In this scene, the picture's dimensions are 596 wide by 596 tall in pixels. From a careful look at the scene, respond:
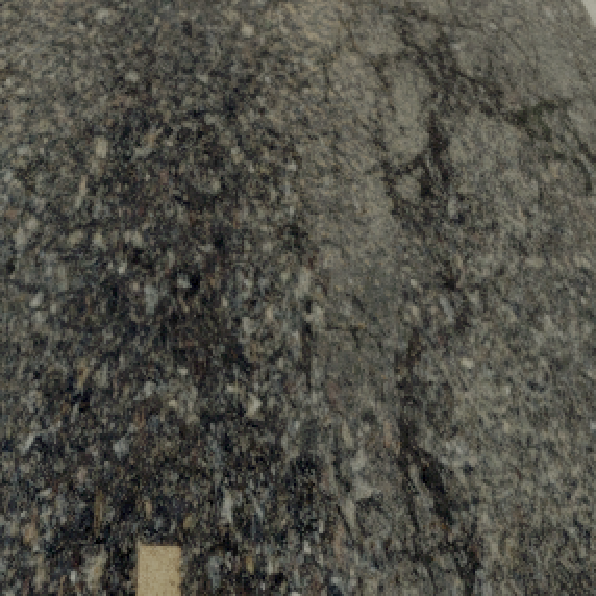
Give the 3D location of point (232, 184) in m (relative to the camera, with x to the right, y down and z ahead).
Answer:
(-0.40, -0.69, 3.91)

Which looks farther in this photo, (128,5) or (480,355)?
(128,5)

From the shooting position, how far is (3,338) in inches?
124

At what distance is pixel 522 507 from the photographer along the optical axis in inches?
129

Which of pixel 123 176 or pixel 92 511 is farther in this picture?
pixel 123 176

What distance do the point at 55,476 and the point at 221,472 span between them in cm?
72

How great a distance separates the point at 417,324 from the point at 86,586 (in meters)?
2.04

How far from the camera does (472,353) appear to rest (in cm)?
366

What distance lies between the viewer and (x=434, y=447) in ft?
10.9

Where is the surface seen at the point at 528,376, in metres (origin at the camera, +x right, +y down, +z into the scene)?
(1.20, 0.39, 3.67)

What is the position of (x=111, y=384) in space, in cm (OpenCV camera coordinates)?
(-89, 40, 314)

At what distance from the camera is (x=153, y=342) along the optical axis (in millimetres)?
3292

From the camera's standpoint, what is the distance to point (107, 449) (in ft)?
9.82

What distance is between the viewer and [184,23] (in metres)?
4.58

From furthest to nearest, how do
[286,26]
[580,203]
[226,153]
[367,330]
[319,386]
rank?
[286,26] > [580,203] > [226,153] > [367,330] > [319,386]

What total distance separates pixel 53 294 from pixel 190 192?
99cm

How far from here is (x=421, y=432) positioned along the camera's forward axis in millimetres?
3359

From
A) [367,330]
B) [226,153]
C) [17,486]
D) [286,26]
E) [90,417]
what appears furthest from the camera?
[286,26]

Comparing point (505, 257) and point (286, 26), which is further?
point (286, 26)

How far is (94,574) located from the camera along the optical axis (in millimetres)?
2739

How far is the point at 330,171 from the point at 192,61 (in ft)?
4.16

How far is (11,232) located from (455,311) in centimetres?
246

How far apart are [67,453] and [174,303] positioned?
2.93ft
